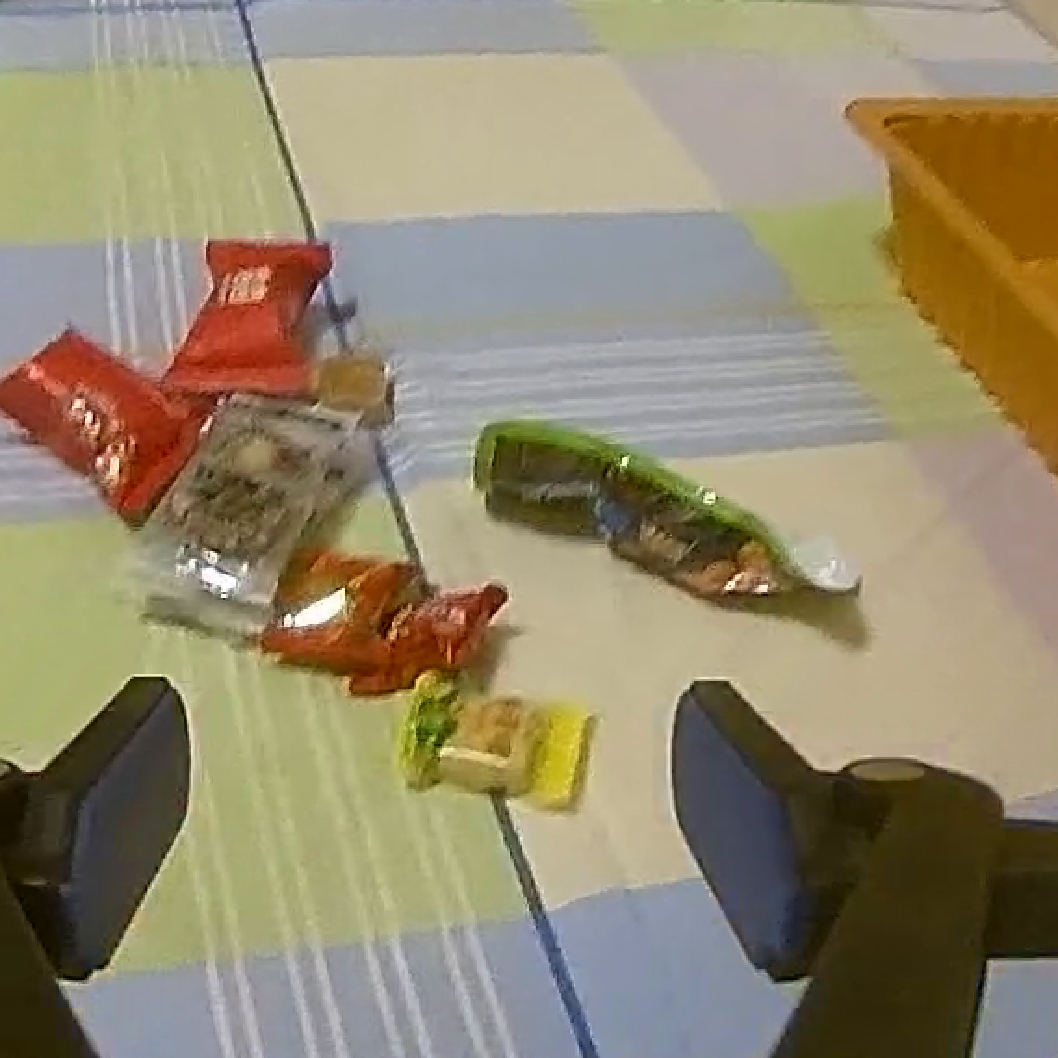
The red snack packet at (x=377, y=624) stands 1.6 centimeters high.
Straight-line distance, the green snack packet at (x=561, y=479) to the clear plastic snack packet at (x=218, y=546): 9.6 centimeters.
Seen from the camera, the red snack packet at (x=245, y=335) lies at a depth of 43.7 centimeters.
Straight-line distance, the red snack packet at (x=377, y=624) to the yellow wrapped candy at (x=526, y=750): 5.2 centimeters.
